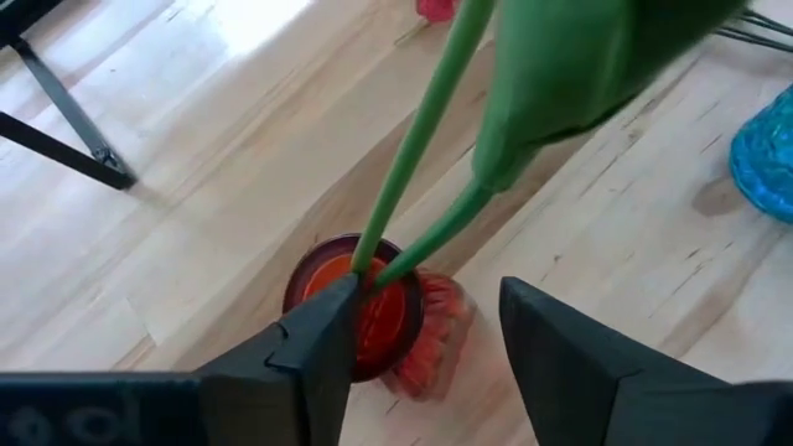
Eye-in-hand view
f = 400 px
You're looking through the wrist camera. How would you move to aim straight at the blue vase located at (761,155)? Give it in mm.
153 right, 24 up

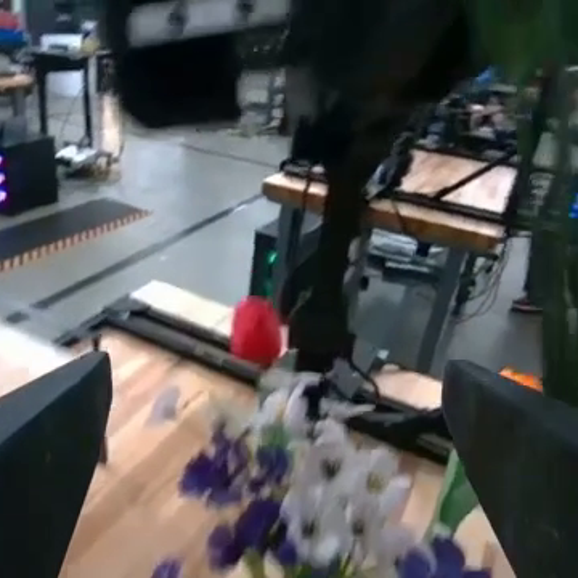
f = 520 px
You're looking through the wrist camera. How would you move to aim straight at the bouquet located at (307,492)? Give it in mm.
23 right, 121 down

